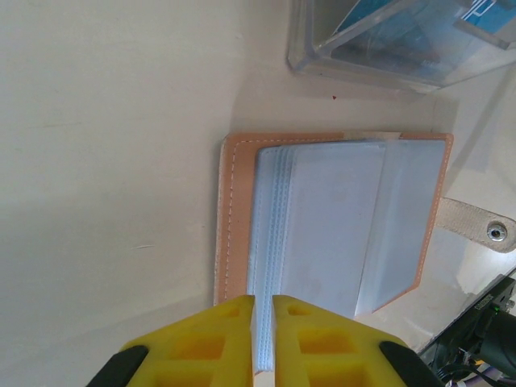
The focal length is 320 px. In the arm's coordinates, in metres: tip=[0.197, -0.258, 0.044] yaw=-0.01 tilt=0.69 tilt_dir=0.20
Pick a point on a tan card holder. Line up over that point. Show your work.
Tan card holder: pixel (234, 210)
Going straight down, the gripper lands at: (222, 278)
Error right in the picture ≈ 0.006 m
Error up in the picture ≈ 0.025 m
Picture right, in the arm's axes = (cos(yaw), sin(yaw)) = (cos(-0.01), sin(-0.01)) = (1.000, -0.010)
Picture up, in the arm's axes = (-sin(yaw), cos(yaw)) = (0.010, 1.000)
Move = error right · picture right + error up · picture up = 0.006 · (1.000, -0.010) + 0.025 · (0.010, 1.000) = (0.006, 0.025) m
New position = tip + move = (0.197, -0.258) + (0.006, 0.025) = (0.203, -0.233) m
Length of the move = √(0.006² + 0.025²) = 0.026 m
Lined up before the move (within 0.02 m)? 0.026 ≥ 0.02, so no
